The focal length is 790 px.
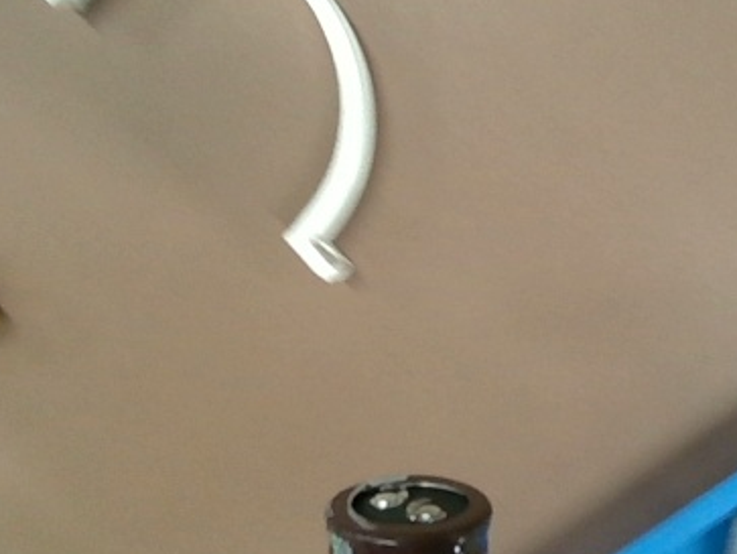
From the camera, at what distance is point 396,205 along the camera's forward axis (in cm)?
38.0

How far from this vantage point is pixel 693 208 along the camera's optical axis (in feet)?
1.142

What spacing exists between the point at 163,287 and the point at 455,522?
0.308 meters

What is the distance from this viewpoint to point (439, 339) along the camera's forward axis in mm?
388

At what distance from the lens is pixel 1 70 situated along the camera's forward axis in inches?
16.23

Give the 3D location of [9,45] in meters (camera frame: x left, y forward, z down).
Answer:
(0.170, 0.408, -0.110)

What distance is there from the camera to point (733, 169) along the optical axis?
1.120 ft

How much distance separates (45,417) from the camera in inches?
17.62

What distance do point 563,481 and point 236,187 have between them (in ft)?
0.719

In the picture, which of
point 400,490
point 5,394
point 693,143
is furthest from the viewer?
point 5,394

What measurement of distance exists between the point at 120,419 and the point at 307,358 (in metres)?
0.113

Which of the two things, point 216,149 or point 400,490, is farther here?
point 216,149

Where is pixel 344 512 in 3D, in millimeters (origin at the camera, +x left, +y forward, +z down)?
(4, 141, 43)

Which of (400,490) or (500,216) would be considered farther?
(500,216)

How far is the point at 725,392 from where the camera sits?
0.360 meters

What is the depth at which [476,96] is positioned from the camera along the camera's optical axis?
1.187 feet

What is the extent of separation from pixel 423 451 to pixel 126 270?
17.7 centimetres
